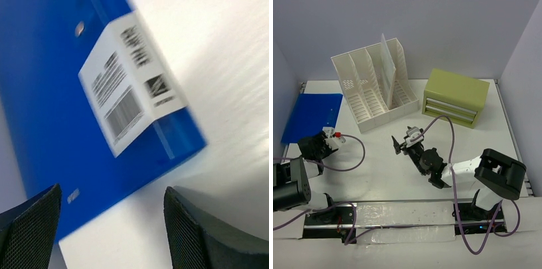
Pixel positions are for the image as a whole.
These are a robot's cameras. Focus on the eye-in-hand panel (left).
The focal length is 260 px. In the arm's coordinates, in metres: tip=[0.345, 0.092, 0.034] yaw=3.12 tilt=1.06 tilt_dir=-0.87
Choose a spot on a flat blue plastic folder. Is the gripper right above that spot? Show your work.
Flat blue plastic folder: pixel (49, 113)
Where the gripper would land: (137, 186)
Gap right in the image: about -0.122 m
Gap up in the image: about 0.045 m
Image right, in the arm's axes = (cos(yaw), sin(yaw)) = (cos(3.12), sin(3.12)) = (-1.000, 0.022)
Image up, in the arm's axes = (-sin(yaw), cos(yaw)) = (-0.022, -1.000)
Move = gap right * image right + gap up * image up = -0.122 * (-1.000, 0.022) + 0.045 * (-0.022, -1.000) = (0.121, -0.048) m
Target = tip + move = (0.345, 0.092) + (0.121, -0.048) = (0.466, 0.044) m
Distance to move = sqrt(0.121^2 + (-0.048)^2) = 0.130 m
Lined up (within 0.02 m)? 0.130 >= 0.02, so no
